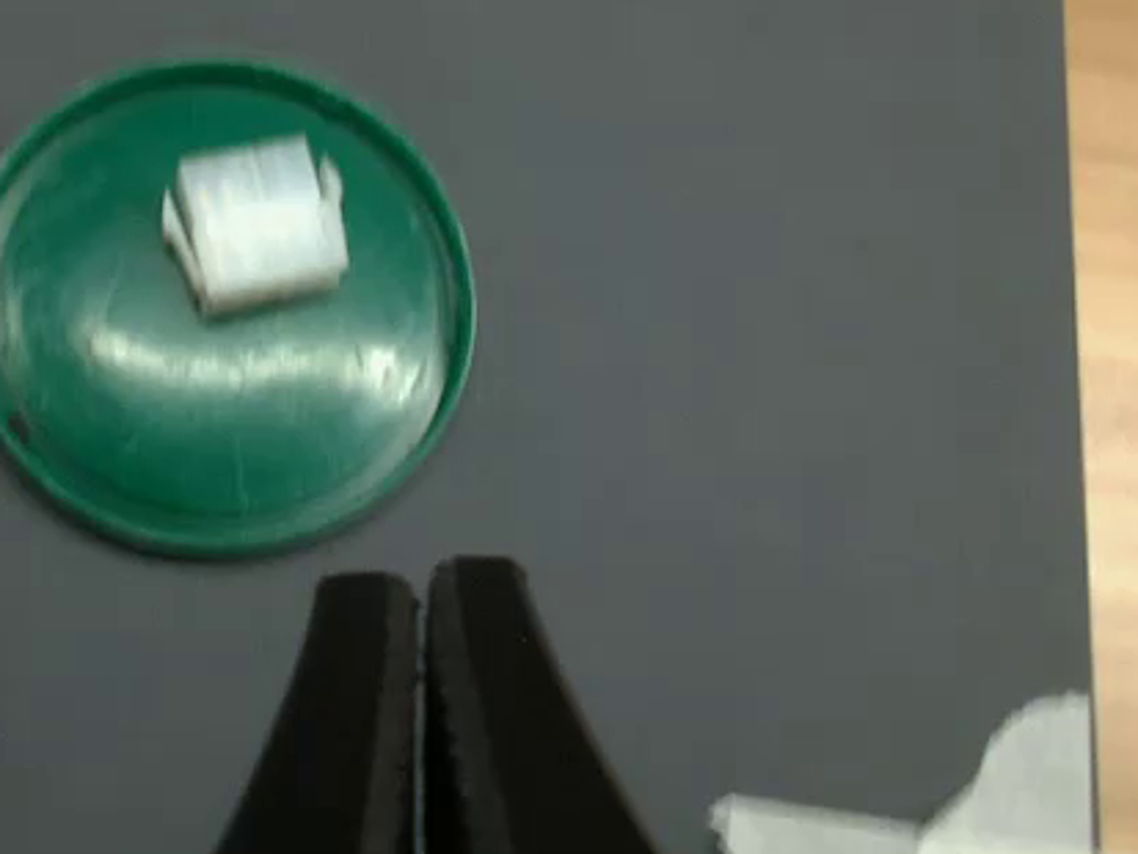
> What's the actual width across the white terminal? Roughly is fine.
3 cm
